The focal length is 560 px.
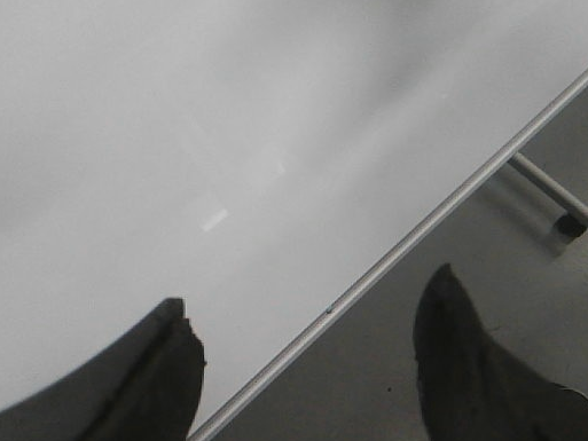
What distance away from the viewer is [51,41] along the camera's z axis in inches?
10.93

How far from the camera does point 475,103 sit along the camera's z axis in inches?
17.18

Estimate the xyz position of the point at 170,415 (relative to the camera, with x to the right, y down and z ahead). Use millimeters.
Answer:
(-23, 36, 105)

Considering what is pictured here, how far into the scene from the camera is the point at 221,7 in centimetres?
32.2

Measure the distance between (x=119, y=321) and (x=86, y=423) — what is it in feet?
0.947

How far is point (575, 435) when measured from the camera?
0.072 m

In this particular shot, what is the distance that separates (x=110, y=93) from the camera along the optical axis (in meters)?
0.303

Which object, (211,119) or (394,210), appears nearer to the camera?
(211,119)

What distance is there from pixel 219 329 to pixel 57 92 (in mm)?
182

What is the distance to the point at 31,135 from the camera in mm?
289

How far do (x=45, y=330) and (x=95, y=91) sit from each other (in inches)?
5.46

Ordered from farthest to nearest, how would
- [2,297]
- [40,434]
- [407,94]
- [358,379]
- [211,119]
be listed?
[358,379], [407,94], [211,119], [2,297], [40,434]

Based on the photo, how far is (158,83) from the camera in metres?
0.315

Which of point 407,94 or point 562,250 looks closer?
point 407,94

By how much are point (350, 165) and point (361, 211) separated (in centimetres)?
3.8

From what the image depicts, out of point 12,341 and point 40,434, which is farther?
point 12,341

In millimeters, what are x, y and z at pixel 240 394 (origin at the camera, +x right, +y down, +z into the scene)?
(-38, 123, 403)

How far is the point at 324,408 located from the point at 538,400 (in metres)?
0.900

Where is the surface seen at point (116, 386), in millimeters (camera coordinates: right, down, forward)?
(-26, 25, 85)

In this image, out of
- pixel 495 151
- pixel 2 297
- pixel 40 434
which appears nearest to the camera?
pixel 40 434

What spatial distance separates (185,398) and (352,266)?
0.321 metres

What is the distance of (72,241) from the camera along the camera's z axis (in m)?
0.320

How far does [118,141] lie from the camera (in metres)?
0.315
